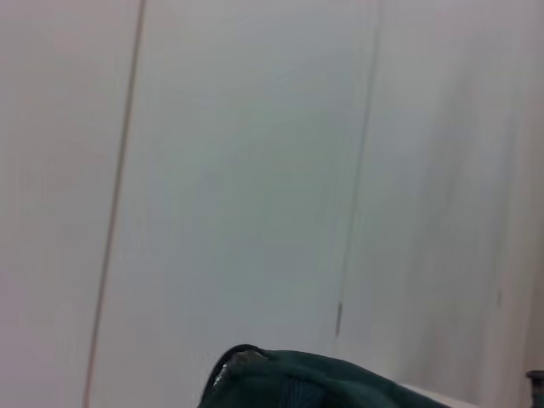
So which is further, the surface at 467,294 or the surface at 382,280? surface at 467,294
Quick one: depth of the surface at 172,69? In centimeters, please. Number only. 45.4
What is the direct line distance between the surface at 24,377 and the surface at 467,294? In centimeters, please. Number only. 93.8
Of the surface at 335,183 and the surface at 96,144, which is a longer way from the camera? surface at 335,183
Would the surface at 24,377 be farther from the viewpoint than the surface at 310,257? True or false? False.
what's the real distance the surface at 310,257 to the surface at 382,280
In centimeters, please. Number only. 20.3
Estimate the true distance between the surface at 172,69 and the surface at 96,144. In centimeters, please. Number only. 10.0
